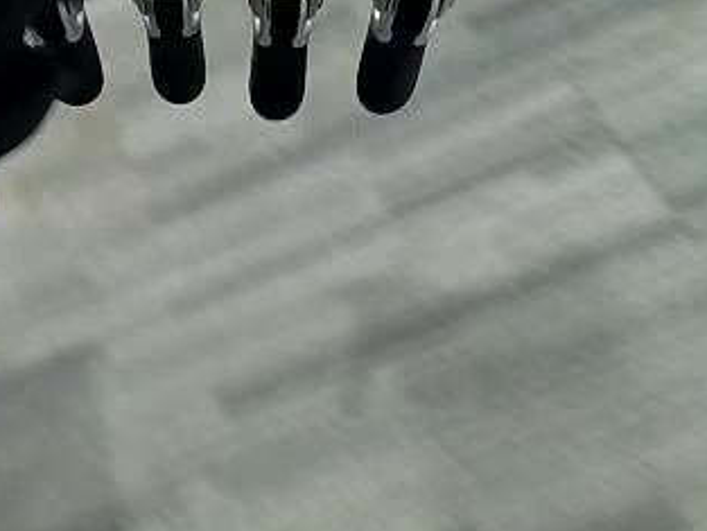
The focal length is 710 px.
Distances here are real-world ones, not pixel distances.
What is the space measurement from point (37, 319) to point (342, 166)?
14.25 inches

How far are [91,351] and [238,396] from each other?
0.166 meters

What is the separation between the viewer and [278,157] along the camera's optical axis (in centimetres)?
76.4

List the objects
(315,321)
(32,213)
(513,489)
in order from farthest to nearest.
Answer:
1. (32,213)
2. (315,321)
3. (513,489)

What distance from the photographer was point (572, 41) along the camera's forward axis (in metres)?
0.773

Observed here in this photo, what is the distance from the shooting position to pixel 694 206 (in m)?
0.675

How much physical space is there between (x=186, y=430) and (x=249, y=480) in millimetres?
76

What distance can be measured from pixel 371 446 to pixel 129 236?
13.49 inches

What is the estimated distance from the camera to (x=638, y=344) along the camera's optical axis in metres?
0.628

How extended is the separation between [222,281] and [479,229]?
0.823 feet

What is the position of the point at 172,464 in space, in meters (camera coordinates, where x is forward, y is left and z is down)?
(0.622, 0.162, 0.180)

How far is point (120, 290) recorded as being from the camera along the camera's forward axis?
2.344 feet

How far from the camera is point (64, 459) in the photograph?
2.077 feet

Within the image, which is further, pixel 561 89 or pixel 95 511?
pixel 561 89

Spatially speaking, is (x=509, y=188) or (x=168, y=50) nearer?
(x=168, y=50)

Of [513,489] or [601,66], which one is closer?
[513,489]

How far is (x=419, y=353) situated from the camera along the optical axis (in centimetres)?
64.4

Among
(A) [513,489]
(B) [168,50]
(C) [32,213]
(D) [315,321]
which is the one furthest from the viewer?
(C) [32,213]

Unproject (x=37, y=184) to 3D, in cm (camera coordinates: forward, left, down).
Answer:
(79.7, 37.6, -9.7)

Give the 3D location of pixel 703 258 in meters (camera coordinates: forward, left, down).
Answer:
(0.654, -0.284, -0.006)

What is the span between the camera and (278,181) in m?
0.749

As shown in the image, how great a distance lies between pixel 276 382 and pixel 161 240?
0.688ft

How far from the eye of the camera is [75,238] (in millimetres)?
752
